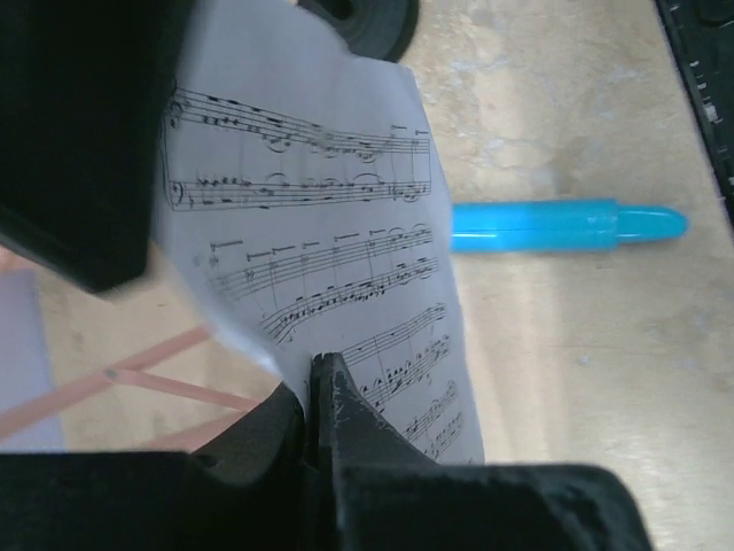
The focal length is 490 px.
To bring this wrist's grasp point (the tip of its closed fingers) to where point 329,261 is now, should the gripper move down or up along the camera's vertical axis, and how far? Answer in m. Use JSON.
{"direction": "up", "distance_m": 0.031}

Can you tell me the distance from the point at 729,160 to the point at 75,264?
1.118 feet

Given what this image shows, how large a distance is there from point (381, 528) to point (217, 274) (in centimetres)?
10.0

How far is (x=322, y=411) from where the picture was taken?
4.12 inches

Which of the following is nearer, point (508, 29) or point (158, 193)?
point (158, 193)

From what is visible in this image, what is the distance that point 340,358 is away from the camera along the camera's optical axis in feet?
0.490

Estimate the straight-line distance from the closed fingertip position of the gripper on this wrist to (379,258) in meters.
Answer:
0.052

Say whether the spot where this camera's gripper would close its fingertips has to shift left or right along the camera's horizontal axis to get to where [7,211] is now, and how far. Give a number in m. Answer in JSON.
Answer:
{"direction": "left", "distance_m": 0.030}

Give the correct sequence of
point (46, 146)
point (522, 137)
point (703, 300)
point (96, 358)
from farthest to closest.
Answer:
point (96, 358), point (522, 137), point (703, 300), point (46, 146)

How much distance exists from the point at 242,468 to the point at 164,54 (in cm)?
6.3

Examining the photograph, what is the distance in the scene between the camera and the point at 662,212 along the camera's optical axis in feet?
0.941

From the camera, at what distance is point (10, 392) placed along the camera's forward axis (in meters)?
0.585

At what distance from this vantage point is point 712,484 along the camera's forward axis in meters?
0.297

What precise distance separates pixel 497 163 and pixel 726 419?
0.210 metres

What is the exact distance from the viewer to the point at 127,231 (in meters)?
0.075

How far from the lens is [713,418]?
29.6cm

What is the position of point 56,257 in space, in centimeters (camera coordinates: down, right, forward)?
(-0.2, -4.3, 6.5)

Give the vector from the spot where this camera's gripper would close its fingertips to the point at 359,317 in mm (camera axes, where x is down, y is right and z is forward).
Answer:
(-12, 11, 21)

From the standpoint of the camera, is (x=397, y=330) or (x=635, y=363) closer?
(x=397, y=330)

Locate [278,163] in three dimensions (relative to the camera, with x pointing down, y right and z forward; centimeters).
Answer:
(-3.2, -2.6, 14.2)

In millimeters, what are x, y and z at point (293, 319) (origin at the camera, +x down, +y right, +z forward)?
(13, -22, 142)

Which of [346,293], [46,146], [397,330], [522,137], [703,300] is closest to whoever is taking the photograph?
[46,146]

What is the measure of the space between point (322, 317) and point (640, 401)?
0.254 m

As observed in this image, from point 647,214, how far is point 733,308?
75 mm

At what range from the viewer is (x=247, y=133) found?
0.430 feet

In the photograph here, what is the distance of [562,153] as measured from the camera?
13.05 inches
